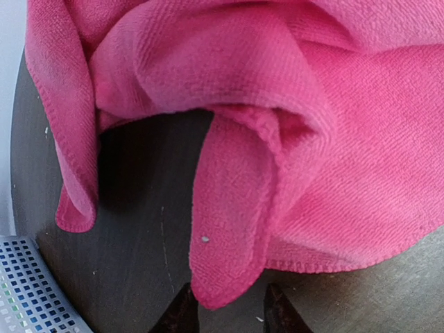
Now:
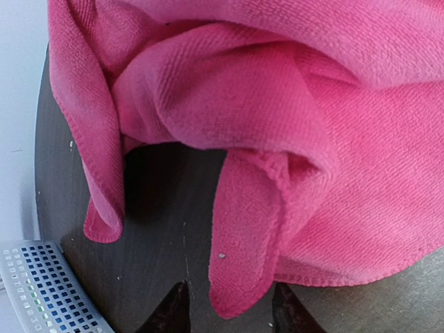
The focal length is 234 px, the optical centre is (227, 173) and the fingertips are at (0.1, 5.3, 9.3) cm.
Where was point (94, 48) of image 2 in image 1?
[73, 16]
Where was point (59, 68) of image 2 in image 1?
[34, 32]
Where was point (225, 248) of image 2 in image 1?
[208, 231]
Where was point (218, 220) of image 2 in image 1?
[200, 199]
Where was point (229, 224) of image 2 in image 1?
[213, 203]
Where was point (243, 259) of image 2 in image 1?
[229, 242]
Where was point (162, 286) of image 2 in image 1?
[140, 280]
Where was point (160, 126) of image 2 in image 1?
[138, 96]
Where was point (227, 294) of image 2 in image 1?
[212, 282]
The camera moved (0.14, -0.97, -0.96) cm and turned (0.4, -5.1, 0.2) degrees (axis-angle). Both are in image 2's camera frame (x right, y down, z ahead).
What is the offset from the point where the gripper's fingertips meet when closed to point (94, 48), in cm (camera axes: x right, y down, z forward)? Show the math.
In image 1: (73, 16)
Lens distortion: too large to triangulate
Depth by eye ≈ 8.5 cm
Right of the camera ≈ -6.1 cm
Down from the camera ≈ -5.7 cm
From the fingertips = (right, down, depth) - fingertips = (-6.1, -5.7, 8.5) - (0.1, 5.3, 9.3) = (-6.2, -11.0, -0.8) cm
Between the fingers? no
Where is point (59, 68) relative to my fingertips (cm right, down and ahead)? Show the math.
In image 1: (34, 32)
Lens distortion: too large to triangulate
Depth by eye ≈ 7.6 cm
Right of the camera ≈ -7.3 cm
Down from the camera ≈ -4.6 cm
From the fingertips = (right, down, depth) - fingertips = (-7.3, -4.6, 7.6) - (0.1, 5.3, 9.3) = (-7.4, -9.9, -1.7) cm
Between the fingers? no
